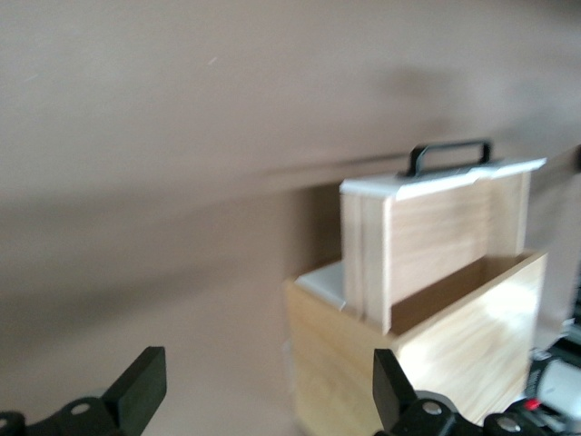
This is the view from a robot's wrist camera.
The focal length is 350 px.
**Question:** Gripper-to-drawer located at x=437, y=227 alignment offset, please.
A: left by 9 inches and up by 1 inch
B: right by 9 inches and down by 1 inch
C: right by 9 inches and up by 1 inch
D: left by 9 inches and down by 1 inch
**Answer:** C

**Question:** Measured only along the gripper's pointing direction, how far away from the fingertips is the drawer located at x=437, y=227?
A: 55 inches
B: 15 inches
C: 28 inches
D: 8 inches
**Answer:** B

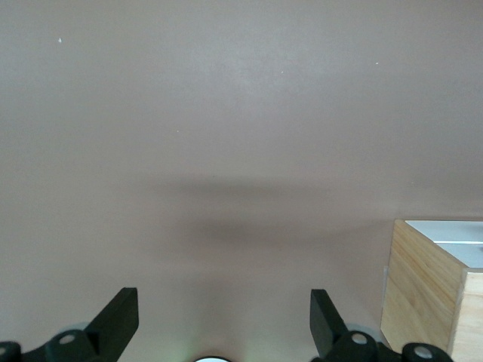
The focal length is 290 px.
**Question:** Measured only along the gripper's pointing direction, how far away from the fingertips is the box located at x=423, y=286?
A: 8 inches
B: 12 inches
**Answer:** B

